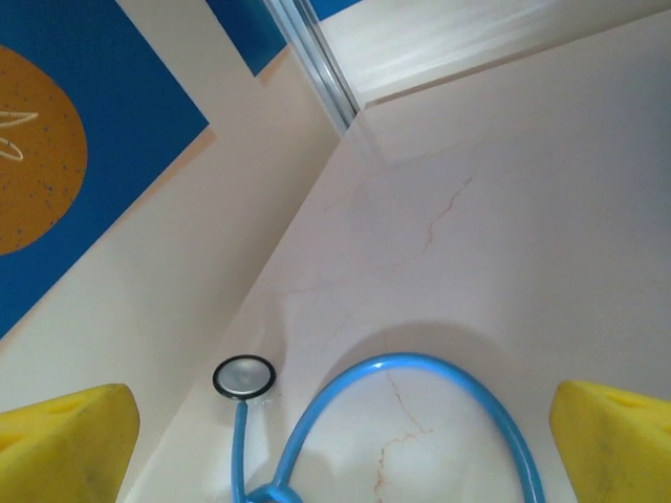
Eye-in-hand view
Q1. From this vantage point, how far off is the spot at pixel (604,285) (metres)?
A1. 0.239 m

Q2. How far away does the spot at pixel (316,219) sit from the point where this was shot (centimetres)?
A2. 46.4 cm

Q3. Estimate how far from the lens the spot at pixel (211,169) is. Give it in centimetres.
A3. 45.3 cm

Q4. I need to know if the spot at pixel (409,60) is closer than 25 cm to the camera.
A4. no

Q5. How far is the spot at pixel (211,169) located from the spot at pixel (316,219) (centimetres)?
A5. 12.8 cm

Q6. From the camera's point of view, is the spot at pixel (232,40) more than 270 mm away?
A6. yes

